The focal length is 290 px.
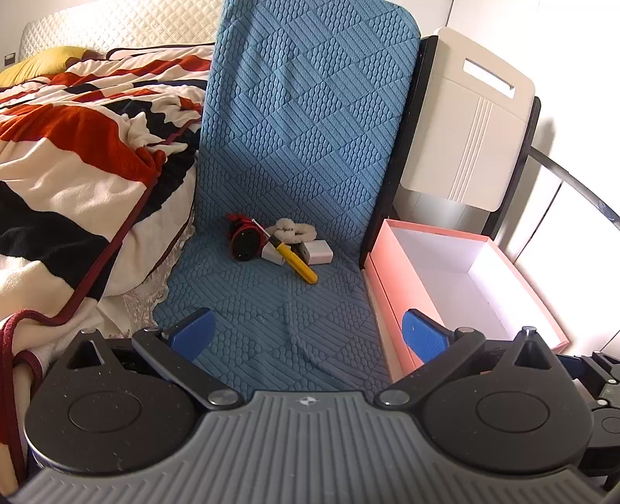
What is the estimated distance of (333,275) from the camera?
1.819 ft

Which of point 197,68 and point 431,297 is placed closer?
point 431,297

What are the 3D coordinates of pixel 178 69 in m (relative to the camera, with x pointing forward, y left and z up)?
(0.803, 0.446, 0.607)

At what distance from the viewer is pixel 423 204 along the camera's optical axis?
1.246 m

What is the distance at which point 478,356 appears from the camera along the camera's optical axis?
7.9cm

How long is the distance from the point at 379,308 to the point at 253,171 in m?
0.339

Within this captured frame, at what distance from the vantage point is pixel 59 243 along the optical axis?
0.693 feet

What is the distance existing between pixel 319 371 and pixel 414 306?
165 mm

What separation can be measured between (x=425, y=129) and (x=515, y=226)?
40.9 cm

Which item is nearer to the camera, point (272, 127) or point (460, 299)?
point (272, 127)

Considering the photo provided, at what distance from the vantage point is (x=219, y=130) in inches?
18.62

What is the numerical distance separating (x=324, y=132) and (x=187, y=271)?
0.339 m

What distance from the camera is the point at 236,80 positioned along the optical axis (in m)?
0.431

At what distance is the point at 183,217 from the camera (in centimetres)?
48.2

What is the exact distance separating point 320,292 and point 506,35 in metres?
1.112

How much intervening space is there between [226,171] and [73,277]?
1.190 feet

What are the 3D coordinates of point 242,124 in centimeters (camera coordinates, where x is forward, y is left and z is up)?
(47.4, 11.5, 21.1)

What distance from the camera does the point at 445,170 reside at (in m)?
0.518

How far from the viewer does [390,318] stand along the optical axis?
0.464 m

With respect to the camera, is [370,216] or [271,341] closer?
[271,341]

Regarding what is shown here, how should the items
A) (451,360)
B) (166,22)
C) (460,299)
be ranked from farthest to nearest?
(166,22)
(460,299)
(451,360)

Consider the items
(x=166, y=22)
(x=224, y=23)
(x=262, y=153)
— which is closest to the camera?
(x=224, y=23)

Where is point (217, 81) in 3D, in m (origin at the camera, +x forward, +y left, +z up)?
(0.423, 0.153, 0.277)
